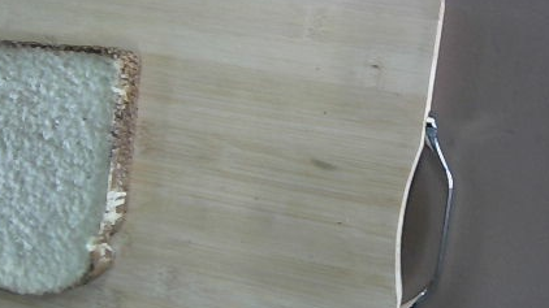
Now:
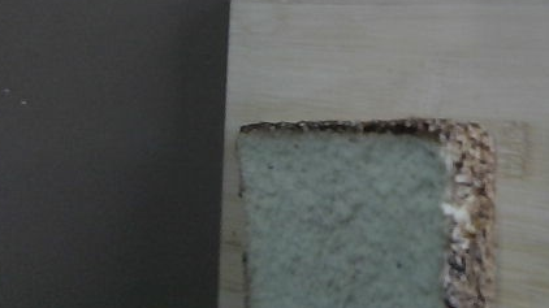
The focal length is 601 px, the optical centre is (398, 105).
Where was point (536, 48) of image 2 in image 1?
out of view
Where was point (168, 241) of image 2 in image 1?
out of view
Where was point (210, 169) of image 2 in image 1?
out of view
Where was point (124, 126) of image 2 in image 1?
out of view
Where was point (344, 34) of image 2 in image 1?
out of view
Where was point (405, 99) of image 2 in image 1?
out of view
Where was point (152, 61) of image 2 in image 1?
out of view
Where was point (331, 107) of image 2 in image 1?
out of view
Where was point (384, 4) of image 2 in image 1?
out of view
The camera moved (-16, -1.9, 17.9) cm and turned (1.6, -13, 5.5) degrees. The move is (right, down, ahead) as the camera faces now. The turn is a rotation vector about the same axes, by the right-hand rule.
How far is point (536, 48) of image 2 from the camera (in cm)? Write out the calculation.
Match in image 1: out of view, so can't triangulate
Depth by eye ≈ 20.0 cm
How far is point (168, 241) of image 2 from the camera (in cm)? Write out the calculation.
Match in image 1: out of view, so can't triangulate
Depth by eye ≈ 27.3 cm
